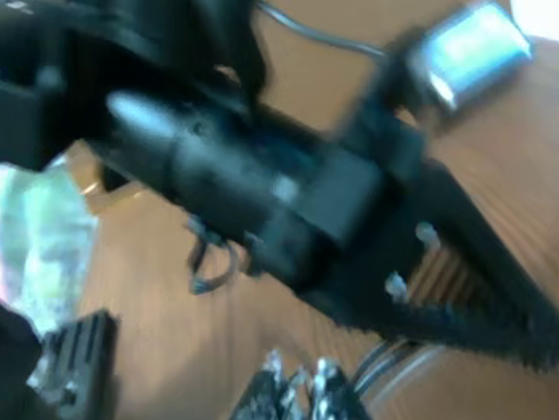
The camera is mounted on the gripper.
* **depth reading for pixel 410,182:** 17 cm
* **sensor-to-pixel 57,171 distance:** 89 cm
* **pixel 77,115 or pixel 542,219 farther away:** pixel 542,219
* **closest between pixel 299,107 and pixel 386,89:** pixel 386,89
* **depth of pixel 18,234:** 93 cm
